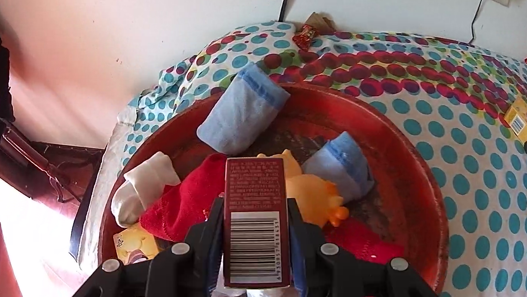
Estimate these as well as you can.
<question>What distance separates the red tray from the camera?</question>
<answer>Estimated at 18.1 cm.</answer>
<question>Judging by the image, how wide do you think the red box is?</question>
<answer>Roughly 2.8 cm.</answer>
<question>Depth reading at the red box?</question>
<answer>9.6 cm, roughly.</answer>
